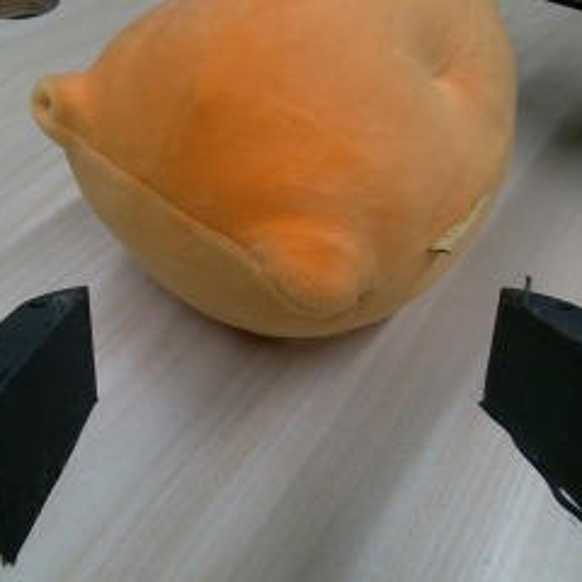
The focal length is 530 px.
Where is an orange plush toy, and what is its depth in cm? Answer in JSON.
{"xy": [277, 156], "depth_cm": 12.6}
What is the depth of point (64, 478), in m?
0.156
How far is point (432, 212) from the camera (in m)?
0.136
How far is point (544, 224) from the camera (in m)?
0.231
